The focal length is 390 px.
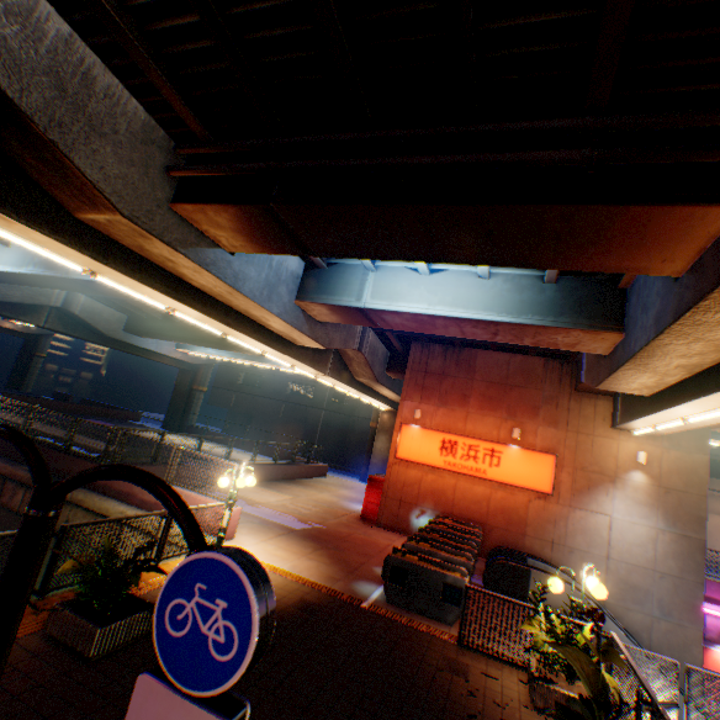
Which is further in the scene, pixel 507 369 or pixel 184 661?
pixel 507 369

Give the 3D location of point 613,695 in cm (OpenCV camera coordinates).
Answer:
(436, 576, 683)

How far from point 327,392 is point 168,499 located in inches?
1809

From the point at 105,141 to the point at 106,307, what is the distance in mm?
27405

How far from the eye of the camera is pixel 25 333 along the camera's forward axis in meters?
49.8

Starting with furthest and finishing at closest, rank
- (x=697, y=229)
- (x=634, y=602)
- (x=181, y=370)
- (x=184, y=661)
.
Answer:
(x=181, y=370) → (x=634, y=602) → (x=697, y=229) → (x=184, y=661)

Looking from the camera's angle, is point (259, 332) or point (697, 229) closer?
point (697, 229)

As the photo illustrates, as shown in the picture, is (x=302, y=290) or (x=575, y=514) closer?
(x=302, y=290)

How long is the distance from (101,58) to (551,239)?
8.75 m

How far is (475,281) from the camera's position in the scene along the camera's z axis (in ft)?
37.4

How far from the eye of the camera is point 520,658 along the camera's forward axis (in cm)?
846

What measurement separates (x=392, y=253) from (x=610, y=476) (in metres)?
13.7

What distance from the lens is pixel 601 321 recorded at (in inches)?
394

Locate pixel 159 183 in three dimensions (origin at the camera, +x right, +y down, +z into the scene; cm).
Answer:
(-407, -362, 806)

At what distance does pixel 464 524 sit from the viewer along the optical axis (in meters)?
16.5

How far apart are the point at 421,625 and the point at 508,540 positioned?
28.8 feet

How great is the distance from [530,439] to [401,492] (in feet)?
20.3

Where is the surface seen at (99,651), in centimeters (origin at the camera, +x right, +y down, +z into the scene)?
(-369, 413, 584)

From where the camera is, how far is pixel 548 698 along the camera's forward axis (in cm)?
673

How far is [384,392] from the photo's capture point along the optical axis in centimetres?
2721

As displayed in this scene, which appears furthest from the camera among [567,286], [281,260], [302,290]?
[302,290]

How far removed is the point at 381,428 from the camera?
32.9m

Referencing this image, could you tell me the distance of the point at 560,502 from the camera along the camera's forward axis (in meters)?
15.9
